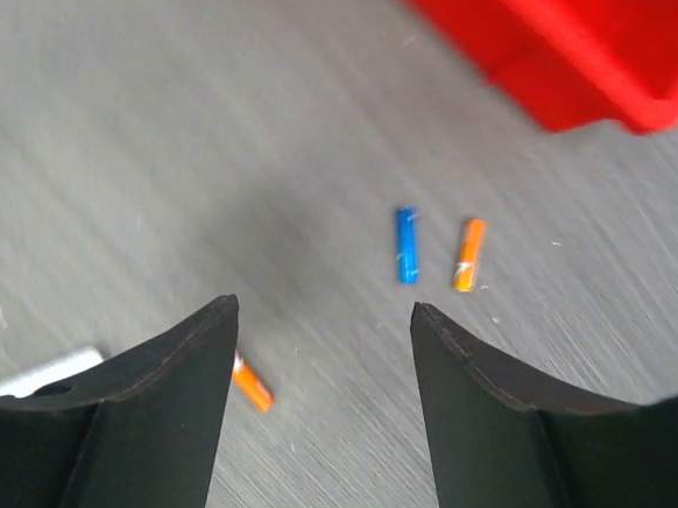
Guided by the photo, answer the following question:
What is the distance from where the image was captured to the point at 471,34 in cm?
25.2

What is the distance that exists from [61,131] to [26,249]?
0.199 feet

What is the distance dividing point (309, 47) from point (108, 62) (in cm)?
10.4

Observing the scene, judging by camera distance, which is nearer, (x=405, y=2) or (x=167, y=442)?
(x=167, y=442)

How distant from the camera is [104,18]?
0.226m

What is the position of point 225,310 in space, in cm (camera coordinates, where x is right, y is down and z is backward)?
(-3.2, 1.6, -12.9)

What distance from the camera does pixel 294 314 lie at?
0.246 metres

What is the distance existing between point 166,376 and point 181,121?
0.601ft

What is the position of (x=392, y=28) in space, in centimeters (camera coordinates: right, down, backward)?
(3.0, -13.0, -26.1)

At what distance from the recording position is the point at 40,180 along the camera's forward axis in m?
0.218

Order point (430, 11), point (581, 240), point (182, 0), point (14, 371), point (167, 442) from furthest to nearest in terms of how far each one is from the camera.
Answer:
point (581, 240), point (430, 11), point (182, 0), point (14, 371), point (167, 442)

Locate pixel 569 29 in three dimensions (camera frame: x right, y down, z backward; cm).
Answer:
(10.3, -10.1, -20.5)

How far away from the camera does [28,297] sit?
217 millimetres

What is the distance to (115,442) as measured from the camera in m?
0.064

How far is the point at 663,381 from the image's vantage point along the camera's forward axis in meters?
0.302

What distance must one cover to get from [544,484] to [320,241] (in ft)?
0.650

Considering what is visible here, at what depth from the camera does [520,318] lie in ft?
0.913

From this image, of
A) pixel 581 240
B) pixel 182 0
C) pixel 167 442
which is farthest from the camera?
pixel 581 240

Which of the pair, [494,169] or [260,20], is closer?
[260,20]

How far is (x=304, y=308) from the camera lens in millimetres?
248

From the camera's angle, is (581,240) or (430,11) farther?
(581,240)

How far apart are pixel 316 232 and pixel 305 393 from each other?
0.088 metres
